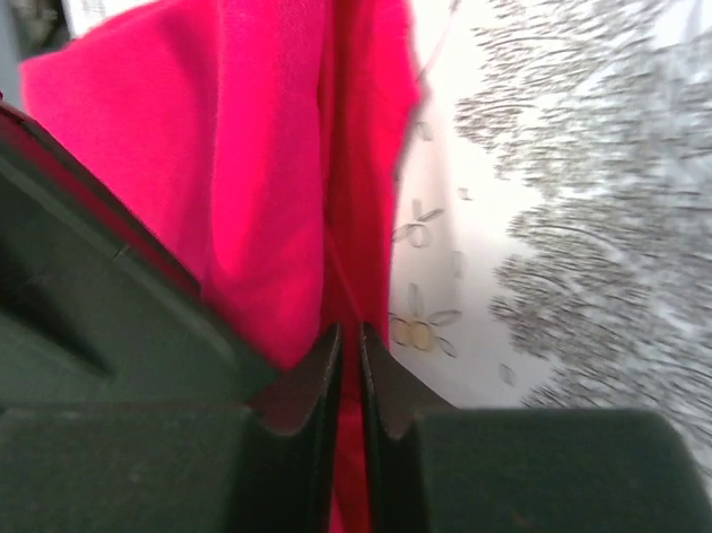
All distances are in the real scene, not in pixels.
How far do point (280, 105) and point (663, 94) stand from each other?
0.085 metres

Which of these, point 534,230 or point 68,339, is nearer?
point 68,339

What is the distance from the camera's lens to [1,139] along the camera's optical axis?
0.217 ft

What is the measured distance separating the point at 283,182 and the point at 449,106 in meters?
0.048

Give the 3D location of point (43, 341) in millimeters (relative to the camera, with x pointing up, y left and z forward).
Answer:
(-14, 57, 80)

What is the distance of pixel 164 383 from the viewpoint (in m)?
0.089

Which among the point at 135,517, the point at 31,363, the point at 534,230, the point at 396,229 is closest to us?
the point at 135,517

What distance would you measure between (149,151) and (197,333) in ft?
0.335

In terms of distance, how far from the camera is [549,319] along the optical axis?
0.361 feet

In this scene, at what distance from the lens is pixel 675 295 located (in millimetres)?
91

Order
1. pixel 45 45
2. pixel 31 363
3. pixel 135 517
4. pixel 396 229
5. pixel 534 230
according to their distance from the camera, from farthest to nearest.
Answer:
pixel 45 45, pixel 396 229, pixel 534 230, pixel 31 363, pixel 135 517

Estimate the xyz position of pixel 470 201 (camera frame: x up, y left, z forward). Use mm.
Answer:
(17, -30, 118)

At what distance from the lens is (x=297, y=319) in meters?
0.123

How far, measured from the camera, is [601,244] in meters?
0.099

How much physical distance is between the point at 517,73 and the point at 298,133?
0.056 m

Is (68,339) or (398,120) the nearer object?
(68,339)

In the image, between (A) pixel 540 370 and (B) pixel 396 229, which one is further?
(B) pixel 396 229

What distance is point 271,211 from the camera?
11.8 centimetres

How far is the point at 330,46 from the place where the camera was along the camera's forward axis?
0.119 meters

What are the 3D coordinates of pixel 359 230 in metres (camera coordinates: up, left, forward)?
(0.011, -0.001, 0.135)

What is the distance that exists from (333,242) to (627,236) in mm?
78

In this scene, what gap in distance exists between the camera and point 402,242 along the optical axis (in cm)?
13.6

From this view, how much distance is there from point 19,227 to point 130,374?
0.109ft
